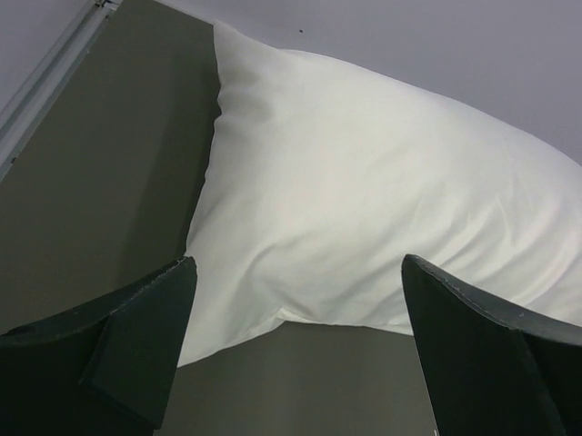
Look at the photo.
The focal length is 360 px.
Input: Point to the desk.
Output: (100, 173)
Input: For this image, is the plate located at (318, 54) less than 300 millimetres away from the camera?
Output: Plate not found.
